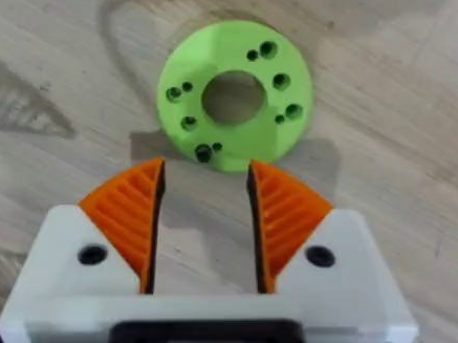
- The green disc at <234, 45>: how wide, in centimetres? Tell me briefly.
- The span of the green disc at <234, 45> from edge to edge is 8.9 cm.
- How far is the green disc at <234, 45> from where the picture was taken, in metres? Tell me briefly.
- From where the picture was taken, the green disc at <234, 45> is about 0.210 m away.
